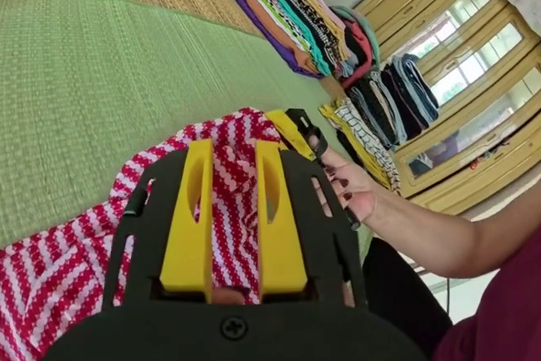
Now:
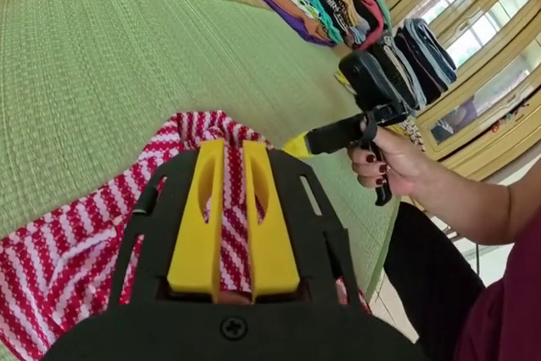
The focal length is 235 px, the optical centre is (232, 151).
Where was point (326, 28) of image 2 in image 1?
[315, 61]
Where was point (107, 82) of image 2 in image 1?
[94, 105]
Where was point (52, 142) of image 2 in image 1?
[35, 163]
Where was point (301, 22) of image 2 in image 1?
[291, 54]
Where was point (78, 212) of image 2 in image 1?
[57, 238]
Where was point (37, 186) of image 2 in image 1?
[17, 207]
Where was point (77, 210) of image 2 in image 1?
[55, 237]
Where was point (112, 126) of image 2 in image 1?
[96, 151]
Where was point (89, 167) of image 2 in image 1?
[69, 193]
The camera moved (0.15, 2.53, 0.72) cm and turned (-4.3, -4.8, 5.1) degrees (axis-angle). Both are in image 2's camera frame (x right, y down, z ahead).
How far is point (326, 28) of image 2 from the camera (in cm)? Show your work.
Match in image 1: (315, 61)
Lens distortion: too large to triangulate
Depth by eye ≈ 85.8 cm
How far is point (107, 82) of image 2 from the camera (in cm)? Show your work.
Match in image 1: (94, 105)
Lens distortion: too large to triangulate
Depth by eye ≈ 29.6 cm
